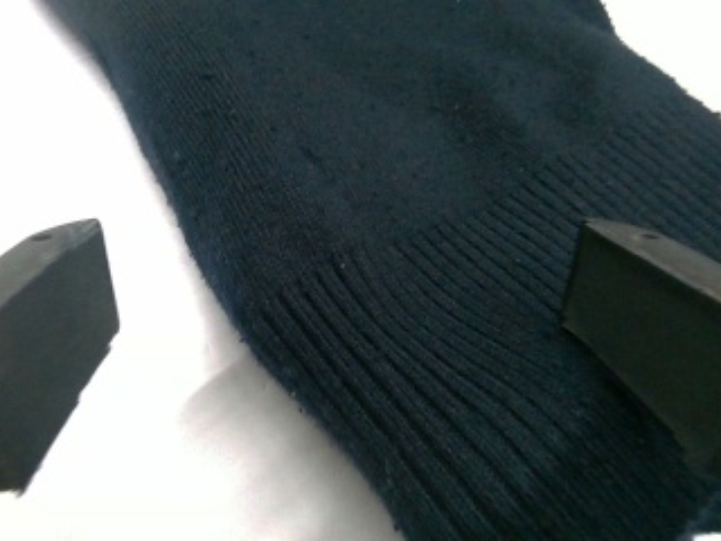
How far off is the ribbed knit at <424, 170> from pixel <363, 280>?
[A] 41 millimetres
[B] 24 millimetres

[A]

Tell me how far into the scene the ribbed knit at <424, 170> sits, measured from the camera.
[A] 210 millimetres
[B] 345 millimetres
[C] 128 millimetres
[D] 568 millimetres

[C]

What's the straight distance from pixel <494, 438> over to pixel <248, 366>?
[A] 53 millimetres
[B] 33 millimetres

[A]

